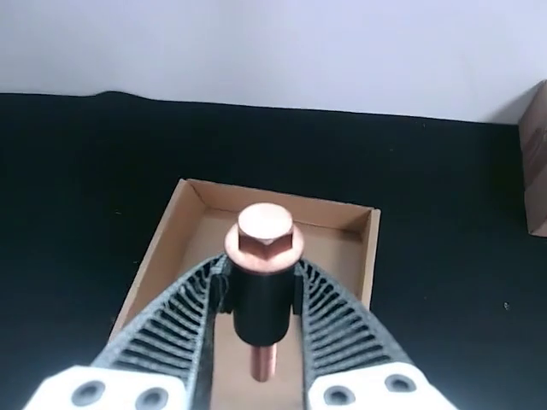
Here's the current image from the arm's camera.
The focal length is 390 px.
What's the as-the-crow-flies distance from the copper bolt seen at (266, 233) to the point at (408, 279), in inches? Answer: 8.3 in.
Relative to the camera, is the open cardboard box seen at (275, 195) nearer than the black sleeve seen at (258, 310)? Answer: No.
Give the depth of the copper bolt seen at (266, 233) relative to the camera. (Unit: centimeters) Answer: 10.8 cm.
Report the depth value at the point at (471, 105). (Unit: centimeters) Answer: 33.3 cm.
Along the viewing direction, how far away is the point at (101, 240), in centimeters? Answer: 33.5 cm.
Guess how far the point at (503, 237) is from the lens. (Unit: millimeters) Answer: 290 mm.
